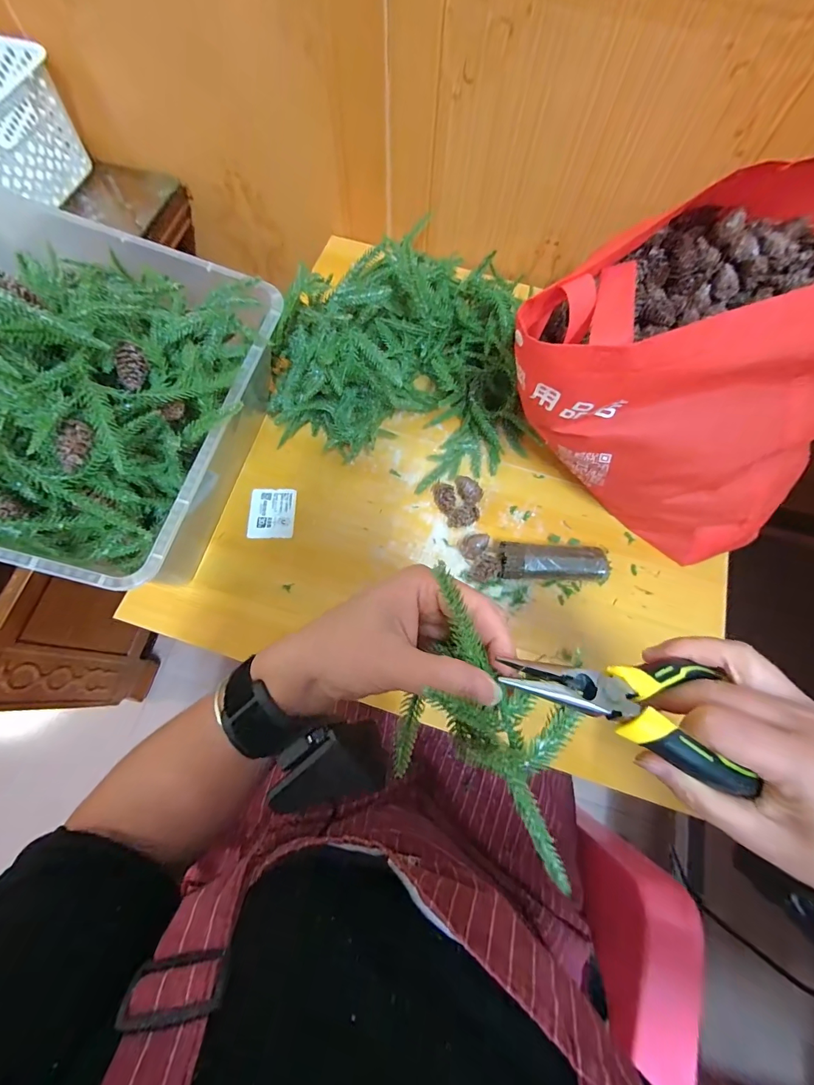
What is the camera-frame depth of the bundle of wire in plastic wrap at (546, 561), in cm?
41.5
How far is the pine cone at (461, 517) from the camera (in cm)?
43.4
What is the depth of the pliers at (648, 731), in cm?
18.7
